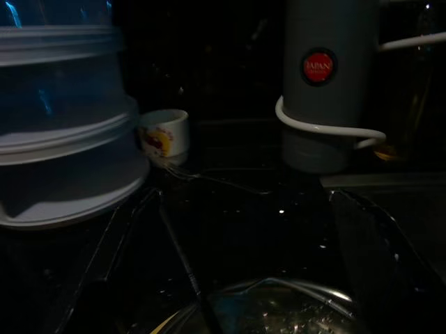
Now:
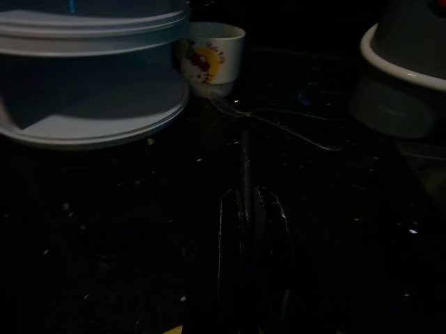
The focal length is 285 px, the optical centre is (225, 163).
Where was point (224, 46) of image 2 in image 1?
[171, 127]
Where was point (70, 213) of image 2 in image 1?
[49, 277]
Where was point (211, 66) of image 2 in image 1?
[163, 144]
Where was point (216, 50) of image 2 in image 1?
[164, 131]
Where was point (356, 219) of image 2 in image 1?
[278, 244]
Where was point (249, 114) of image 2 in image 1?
[197, 176]
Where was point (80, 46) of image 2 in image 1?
[53, 151]
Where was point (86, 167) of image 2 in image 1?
[65, 239]
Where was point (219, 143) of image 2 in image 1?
[173, 203]
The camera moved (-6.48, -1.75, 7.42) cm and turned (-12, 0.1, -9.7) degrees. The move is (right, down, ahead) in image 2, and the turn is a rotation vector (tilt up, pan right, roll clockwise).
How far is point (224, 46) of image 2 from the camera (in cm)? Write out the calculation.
Same point in image 1: (171, 127)
Lens distortion: small
Corrected for the turn = (171, 127) rotated by (12, -0.1, 9.7) degrees = (180, 55)
Parallax in x = 180 − 224 = -44 px
Pixels from centre = 180 − 225 = -45 px
Depth = (focal length × move right − pixels from centre × move ahead) ÷ parallax = (285 × (-6.48) − (-45) × 7.42) ÷ (-44) = (-1846.8 − (-333.9)) ÷ (-44) = -1512.9 ÷ (-44) = 34.4 cm
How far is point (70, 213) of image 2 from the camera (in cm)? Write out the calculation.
Same point in image 1: (49, 277)
Lens distortion: small
Corrected for the turn = (49, 277) rotated by (12, -0.1, 9.7) degrees = (46, 183)
Parallax in y = 183 − 213 = -30 px
Pixels from centre = 183 − 163 = 20 px
Depth = (focal length × move down − pixels from centre × move ahead) ÷ parallax = (285 × (-1.75) − 20 × 7.42) ÷ (-30) = (-498.75 − 148.4) ÷ (-30) = -647.15 ÷ (-30) = 21.6 cm
